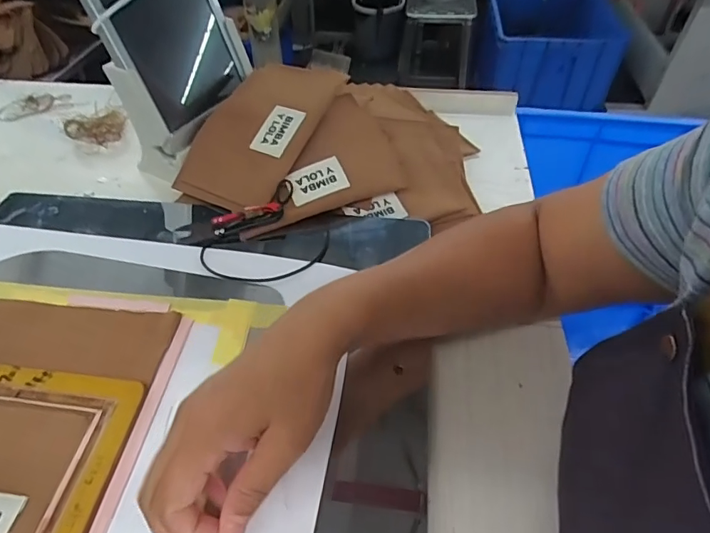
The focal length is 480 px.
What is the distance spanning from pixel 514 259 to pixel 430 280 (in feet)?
0.255

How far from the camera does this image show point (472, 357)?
39.2cm

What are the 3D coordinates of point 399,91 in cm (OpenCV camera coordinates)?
(5.8, -22.9, 62.9)

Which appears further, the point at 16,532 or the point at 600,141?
the point at 600,141

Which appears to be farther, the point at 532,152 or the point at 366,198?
the point at 532,152

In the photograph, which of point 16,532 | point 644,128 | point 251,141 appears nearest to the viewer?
point 16,532

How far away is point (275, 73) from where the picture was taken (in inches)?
21.01

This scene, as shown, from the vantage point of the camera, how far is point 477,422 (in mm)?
351

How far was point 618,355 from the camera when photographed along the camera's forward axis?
0.254m

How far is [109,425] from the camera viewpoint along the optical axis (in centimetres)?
32.5

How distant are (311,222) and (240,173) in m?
0.097

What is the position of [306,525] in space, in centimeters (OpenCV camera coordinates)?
(-3.0, 15.6, 28.8)

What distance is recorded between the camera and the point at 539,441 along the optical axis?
340mm

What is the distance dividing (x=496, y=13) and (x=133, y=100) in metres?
1.616

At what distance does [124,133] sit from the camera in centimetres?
62.1

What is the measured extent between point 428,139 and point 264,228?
220 mm

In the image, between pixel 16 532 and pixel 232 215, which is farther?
pixel 232 215

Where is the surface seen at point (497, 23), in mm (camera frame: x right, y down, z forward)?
(519, -892, 1779)

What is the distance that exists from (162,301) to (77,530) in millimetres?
177

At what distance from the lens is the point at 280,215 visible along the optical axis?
0.459m

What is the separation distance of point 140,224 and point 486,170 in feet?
1.286

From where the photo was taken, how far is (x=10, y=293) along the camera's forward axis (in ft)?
1.334

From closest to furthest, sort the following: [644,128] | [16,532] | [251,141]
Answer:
[16,532]
[251,141]
[644,128]
